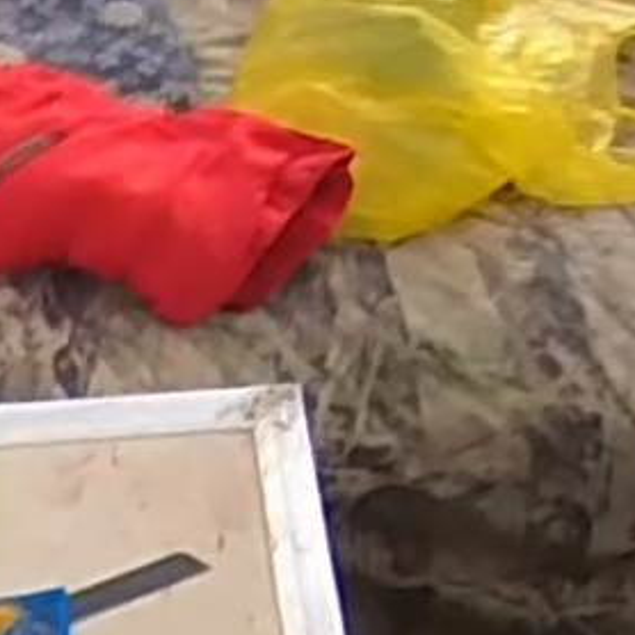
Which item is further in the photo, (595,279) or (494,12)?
(494,12)

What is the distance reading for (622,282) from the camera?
1.194m

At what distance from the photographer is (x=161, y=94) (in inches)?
48.59

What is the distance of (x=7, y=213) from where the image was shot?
40.44 inches

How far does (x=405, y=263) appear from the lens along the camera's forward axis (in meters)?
1.161

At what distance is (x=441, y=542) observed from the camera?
1.168 metres

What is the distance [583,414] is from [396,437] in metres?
0.153

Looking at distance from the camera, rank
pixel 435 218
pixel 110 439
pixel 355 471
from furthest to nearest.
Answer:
pixel 435 218 → pixel 355 471 → pixel 110 439

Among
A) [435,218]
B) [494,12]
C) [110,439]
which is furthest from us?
[494,12]

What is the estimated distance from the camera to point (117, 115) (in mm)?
1117

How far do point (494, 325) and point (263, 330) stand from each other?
189mm

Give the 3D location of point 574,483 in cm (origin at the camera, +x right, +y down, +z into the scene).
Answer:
(20.5, 13.2, 115.5)

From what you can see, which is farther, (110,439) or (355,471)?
(355,471)

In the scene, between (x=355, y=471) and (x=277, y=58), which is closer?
(x=355, y=471)

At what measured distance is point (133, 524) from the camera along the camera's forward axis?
0.819 m

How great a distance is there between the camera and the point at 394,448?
1.095 meters

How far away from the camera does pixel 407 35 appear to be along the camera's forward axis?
120.7 cm

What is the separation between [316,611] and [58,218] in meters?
0.378

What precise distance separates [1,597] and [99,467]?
9.8 centimetres

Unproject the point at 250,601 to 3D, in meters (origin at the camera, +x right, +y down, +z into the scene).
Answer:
(-0.036, 0.153, 0.792)

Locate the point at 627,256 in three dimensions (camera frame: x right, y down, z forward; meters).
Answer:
(0.261, -0.051, 1.206)

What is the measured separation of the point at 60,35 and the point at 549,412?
553 millimetres

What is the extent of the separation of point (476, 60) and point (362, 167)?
0.155m
